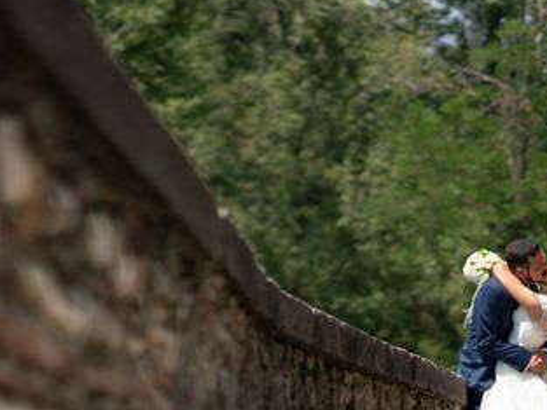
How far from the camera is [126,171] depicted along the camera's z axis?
17.5 ft

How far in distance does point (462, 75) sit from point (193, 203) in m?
39.7

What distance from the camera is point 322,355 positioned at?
8833 mm

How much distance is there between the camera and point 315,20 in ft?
135

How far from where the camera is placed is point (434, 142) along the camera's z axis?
42.5 m

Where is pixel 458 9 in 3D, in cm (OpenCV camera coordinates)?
(413, -437, 4813)

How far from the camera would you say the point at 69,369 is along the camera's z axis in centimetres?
474

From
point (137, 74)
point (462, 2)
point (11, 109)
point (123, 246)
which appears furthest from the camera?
point (462, 2)

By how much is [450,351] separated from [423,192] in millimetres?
3253

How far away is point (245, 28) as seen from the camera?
134 ft

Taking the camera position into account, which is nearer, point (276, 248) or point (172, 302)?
point (172, 302)

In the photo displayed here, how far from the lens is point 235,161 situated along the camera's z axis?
4030cm

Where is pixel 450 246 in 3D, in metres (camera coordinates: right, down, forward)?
(3.48, 0.83, 42.49)

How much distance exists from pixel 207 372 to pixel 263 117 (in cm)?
3388

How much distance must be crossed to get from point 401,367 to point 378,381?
20.9 inches

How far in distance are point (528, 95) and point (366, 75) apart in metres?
3.70

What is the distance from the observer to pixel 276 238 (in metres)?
41.1

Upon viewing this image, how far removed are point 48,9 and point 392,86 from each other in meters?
37.8

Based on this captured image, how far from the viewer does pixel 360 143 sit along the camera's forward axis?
43551 millimetres

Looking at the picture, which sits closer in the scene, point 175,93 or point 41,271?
point 41,271

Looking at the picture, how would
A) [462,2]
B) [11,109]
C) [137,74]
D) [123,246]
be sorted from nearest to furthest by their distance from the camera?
[11,109] → [123,246] → [137,74] → [462,2]

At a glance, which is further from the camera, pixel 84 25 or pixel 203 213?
pixel 203 213

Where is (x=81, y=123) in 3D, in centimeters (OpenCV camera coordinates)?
(-43, -18, 482)
